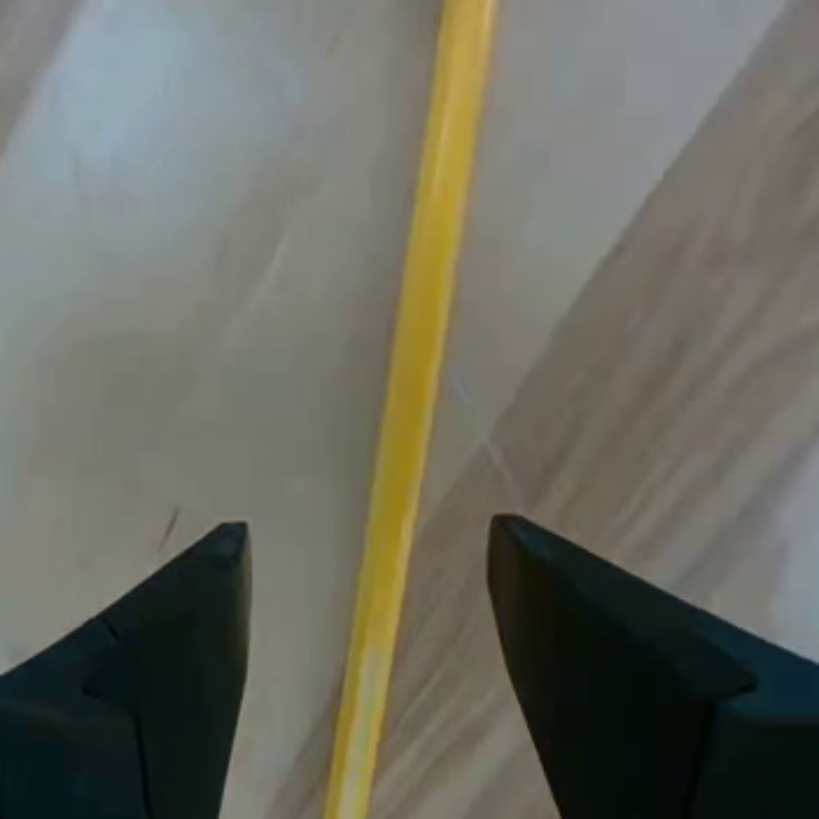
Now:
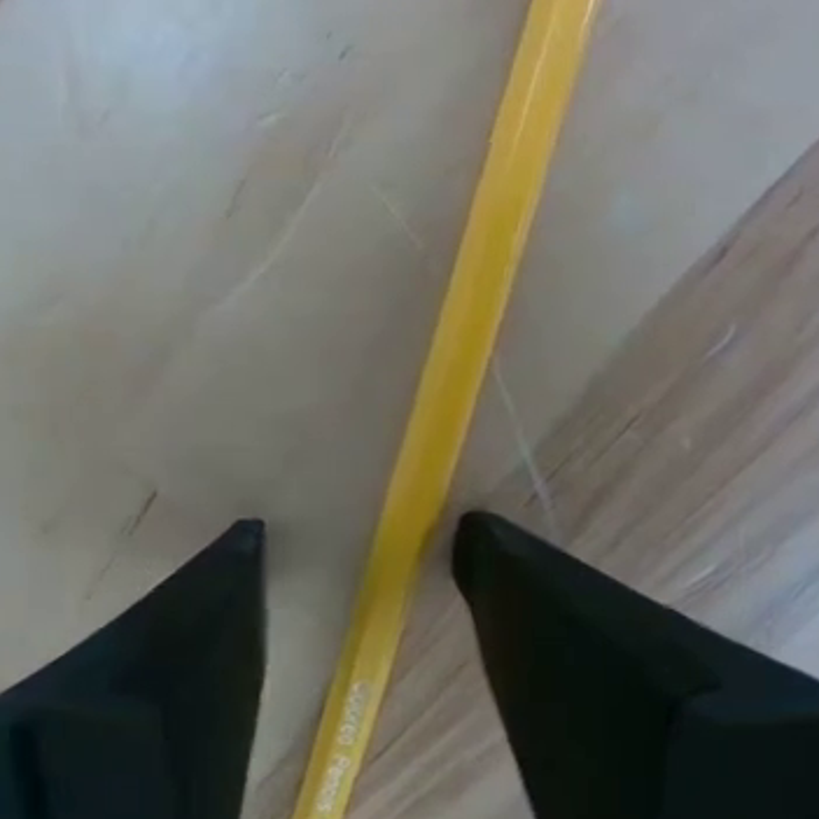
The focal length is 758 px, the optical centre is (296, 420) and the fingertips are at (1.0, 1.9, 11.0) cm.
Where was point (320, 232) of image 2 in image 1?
[290, 275]
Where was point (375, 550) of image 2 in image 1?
[369, 536]
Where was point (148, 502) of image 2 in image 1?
[171, 522]
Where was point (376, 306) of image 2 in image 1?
[343, 330]
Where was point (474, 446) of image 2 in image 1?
[441, 436]
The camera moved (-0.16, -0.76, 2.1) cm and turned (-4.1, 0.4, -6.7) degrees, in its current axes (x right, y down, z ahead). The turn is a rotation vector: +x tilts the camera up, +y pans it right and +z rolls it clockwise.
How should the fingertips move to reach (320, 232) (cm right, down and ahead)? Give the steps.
Same point in image 1: (290, 275)
Lens distortion: small
With the camera's turn undone = (290, 275) rotated by (4.1, -0.4, 6.7) degrees = (305, 218)
Parallax in x = 305 - 320 = -15 px
Pixels from centre = 305 - 296 = 9 px
Depth = (focal length · move right - pixels from centre · move ahead) / parallax = (758 · (-0.16) - 9 · 2.1) / (-15) = (-121.28 - 18.9) / (-15) = -140.18 / (-15) = 9.3 cm
Right of the camera = (x - centre x) · depth / focal length = (320 - 296) · 9.3 / 758 = 0.3 cm
Down from the camera = (y - centre y) · depth / focal length = (232 - 420) · 9.3 / 758 = -2.3 cm
From the fingertips = (right, down, depth) - fingertips = (0.3, -2.3, 9.3) - (1.0, 1.9, 11.0) = (-0.7, -4.2, -1.7) cm
Between the fingers? no
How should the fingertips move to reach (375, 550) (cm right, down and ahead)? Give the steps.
Same point in image 1: (369, 536)
Lens distortion: small
With the camera's turn undone = (369, 536) rotated by (4.1, -0.4, 6.7) degrees = (352, 488)
Parallax in y = 488 - 550 = -62 px
Pixels from centre = 488 - 420 = 68 px
Depth = (focal length · move down - pixels from centre · move ahead) / parallax = (758 · (-0.76) - 68 · 2.1) / (-62) = (-576.08 - 142.8) / (-62) = -718.88 / (-62) = 11.6 cm
Right of the camera = (x - centre x) · depth / focal length = (375 - 296) · 11.6 / 758 = 1.2 cm
Down from the camera = (y - centre y) · depth / focal length = (550 - 420) · 11.6 / 758 = 2.0 cm
From the fingertips = (right, down, depth) - fingertips = (1.2, 2.0, 11.6) - (1.0, 1.9, 11.0) = (0.2, 0.1, 0.6) cm
Between the fingers? maybe
